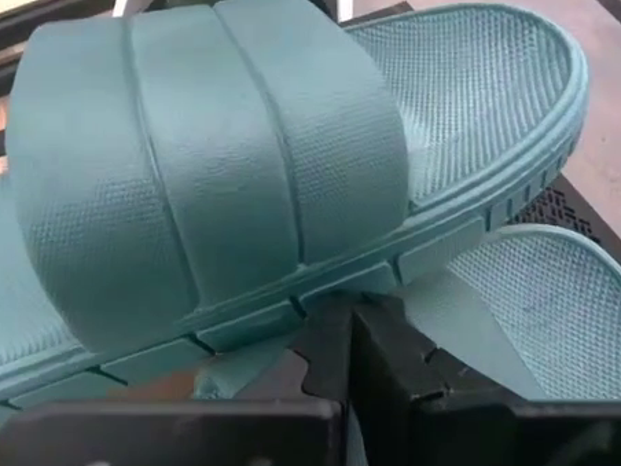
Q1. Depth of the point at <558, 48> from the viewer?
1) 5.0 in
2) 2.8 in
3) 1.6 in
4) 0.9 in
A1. 1)

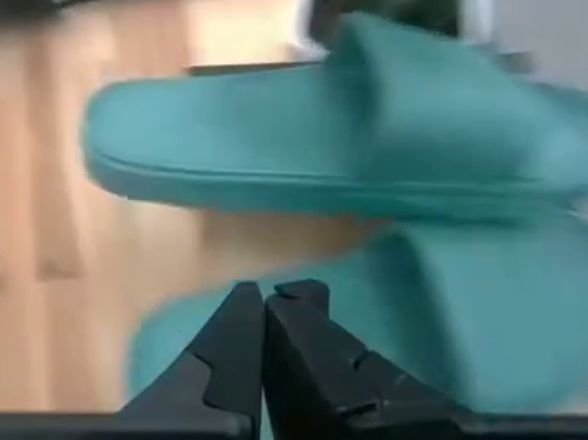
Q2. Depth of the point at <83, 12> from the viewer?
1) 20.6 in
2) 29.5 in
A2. 1)

